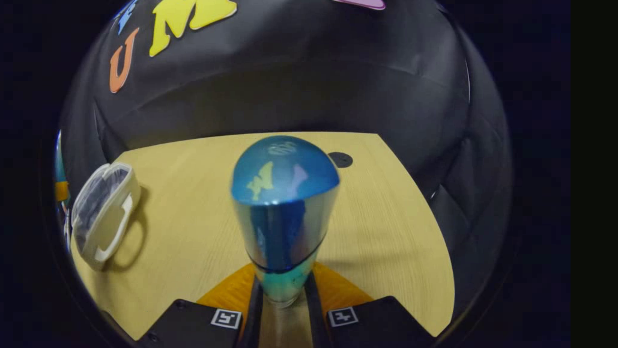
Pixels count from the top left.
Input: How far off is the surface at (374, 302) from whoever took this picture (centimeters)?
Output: Looks like 7.4 cm.
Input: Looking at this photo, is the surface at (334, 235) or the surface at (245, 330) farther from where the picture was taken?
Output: The farther one is the surface at (334, 235).
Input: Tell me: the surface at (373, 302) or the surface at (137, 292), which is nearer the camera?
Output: That's the surface at (373, 302).
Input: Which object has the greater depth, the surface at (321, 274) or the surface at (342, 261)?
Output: The surface at (342, 261) lies farther out.
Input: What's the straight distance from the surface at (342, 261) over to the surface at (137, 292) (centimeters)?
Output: Around 26.5 cm.
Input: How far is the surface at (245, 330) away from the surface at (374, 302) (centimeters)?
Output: My estimate is 6.3 cm.
